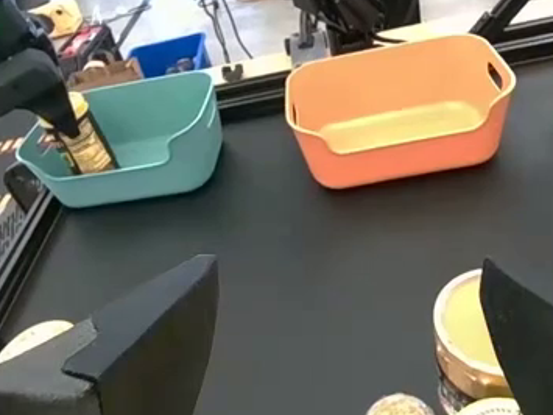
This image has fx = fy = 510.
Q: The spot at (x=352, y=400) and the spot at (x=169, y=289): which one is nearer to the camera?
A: The spot at (x=169, y=289)
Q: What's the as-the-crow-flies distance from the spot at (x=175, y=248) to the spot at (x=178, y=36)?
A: 287.8 cm
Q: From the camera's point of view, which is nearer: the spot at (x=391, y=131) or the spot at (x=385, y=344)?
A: The spot at (x=385, y=344)
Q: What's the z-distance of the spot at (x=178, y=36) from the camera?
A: 310.9 cm
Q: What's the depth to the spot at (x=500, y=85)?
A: 47.3 cm
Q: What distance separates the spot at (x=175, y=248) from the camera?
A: 49.1 cm
